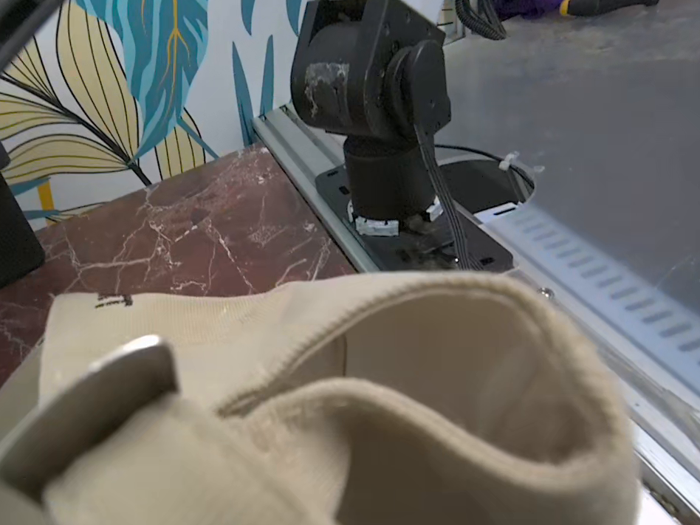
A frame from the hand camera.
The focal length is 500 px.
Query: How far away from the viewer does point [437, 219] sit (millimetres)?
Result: About 397 millimetres.
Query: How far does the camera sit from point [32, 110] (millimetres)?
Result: About 537 millimetres.
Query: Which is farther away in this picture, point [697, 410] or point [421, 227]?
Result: Point [421, 227].
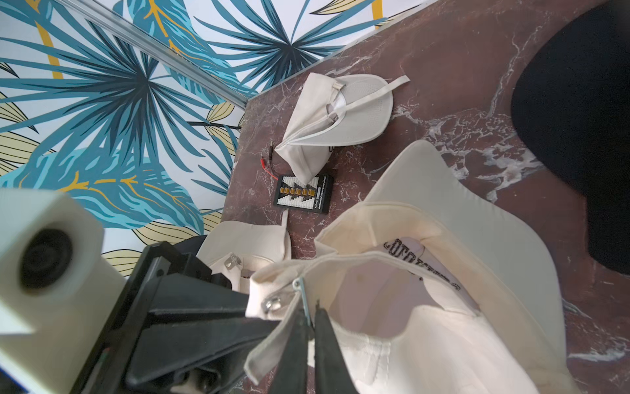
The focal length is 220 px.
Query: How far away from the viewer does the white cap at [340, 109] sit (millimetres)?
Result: About 383 millimetres.
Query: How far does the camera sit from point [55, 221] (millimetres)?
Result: About 70 millimetres.
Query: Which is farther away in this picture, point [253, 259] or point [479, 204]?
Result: Point [253, 259].
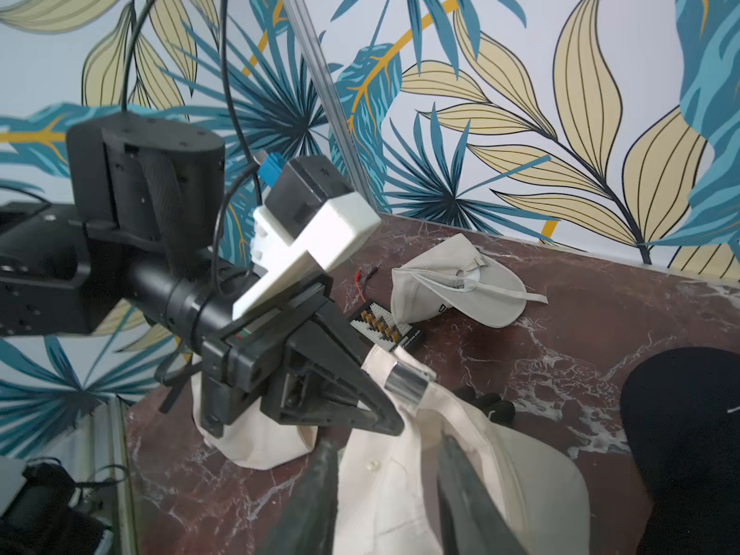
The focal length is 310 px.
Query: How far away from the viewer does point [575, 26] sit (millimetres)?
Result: About 381 millimetres.
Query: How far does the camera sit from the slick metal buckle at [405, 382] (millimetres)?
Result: About 174 millimetres.
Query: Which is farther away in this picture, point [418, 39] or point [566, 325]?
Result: Point [418, 39].
